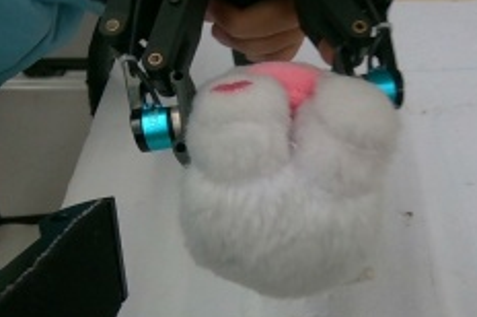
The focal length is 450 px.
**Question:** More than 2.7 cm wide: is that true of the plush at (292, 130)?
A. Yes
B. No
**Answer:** A

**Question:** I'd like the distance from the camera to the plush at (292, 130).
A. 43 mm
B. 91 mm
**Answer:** B

